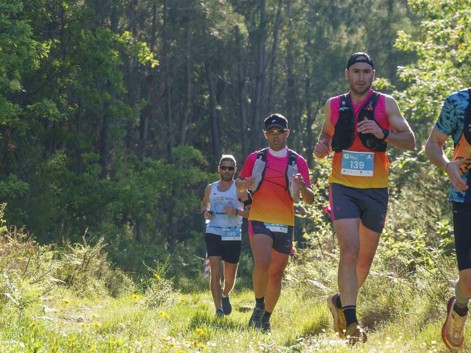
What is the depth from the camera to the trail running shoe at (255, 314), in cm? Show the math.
Opposite edges: (258, 304), (254, 328)
Actual size across the line of sight ≈ 18.4 cm
Size in the image = √((258 − 254)² + (328 − 304)²) = 24 px
Focal length ≈ 2840 px
Distance = focal length × actual size / size in the image = 2840 × 18.4 / 24 = 2177.3 cm
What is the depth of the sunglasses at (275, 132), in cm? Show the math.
Opposite edges: (265, 134), (287, 129)
Actual size across the line of sight ≈ 16.8 cm
Size in the image = √((287 − 265)² + (134 − 129)²) = 23 px
Distance = focal length × actual size / size in the image = 2840 × 16.8 / 23 = 2074.4 cm
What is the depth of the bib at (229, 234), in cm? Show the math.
Opposite edges: (220, 233), (241, 233)
Actual size across the line of sight ≈ 20.0 cm
Size in the image = 241 − 220 = 21 px
Distance = focal length × actual size / size in the image = 2840 × 20.0 / 21 = 2704.8 cm
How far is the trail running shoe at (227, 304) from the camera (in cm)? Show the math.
Opposite edges: (225, 296), (228, 314)
Actual size across the line of sight ≈ 19.9 cm
Size in the image = √((228 − 225)² + (314 − 296)²) = 18 px
Distance = focal length × actual size / size in the image = 2840 × 19.9 / 18 = 3139.8 cm
